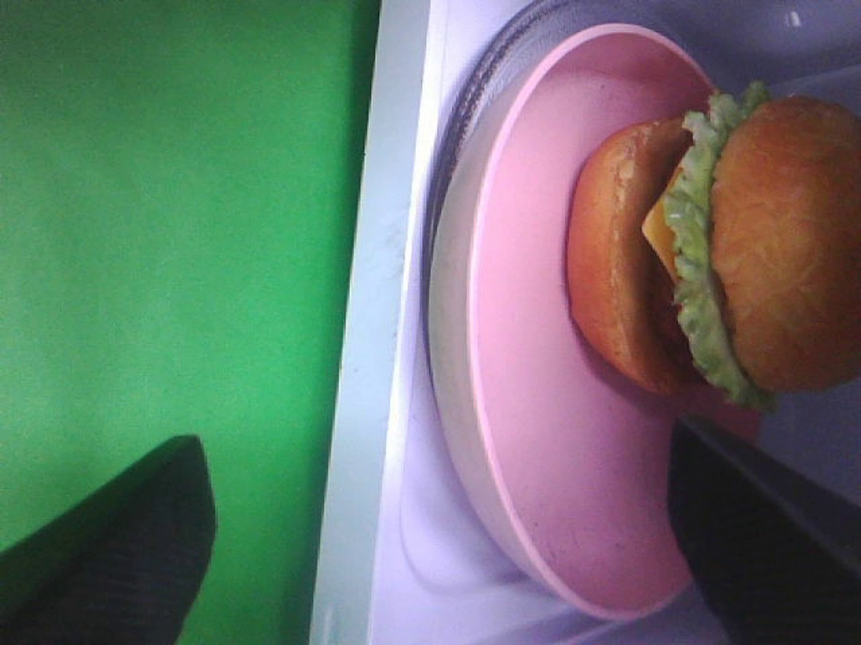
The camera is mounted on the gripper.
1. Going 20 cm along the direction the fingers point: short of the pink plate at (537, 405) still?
no
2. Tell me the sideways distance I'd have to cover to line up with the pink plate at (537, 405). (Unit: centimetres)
right: 4.0 cm
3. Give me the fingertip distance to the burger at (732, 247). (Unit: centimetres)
13.5 cm
